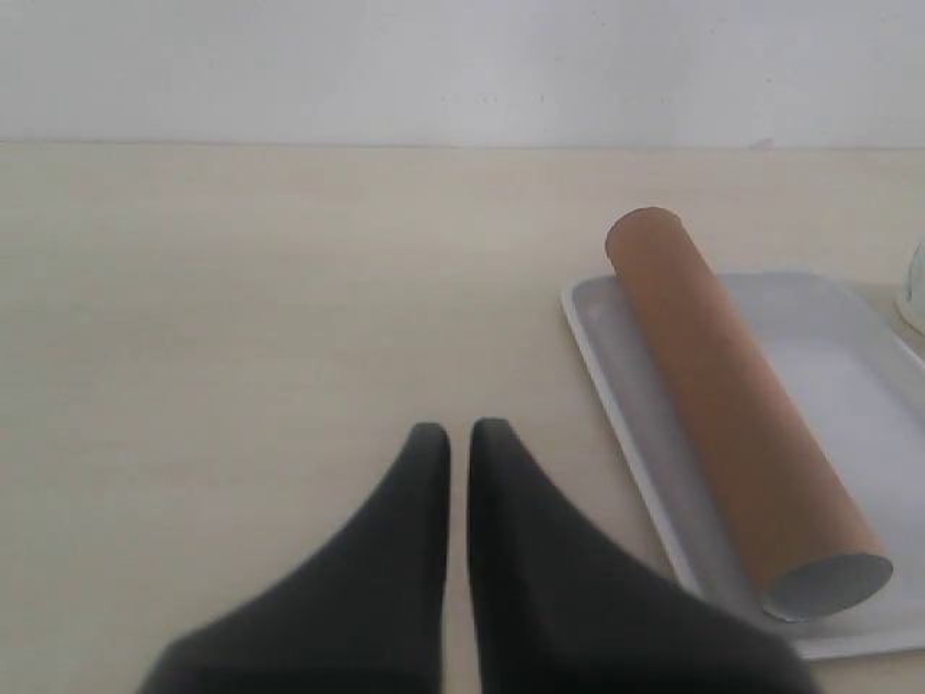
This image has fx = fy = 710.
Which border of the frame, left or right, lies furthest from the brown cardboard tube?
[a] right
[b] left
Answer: [b]
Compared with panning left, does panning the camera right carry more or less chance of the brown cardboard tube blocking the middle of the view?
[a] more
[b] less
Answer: [a]
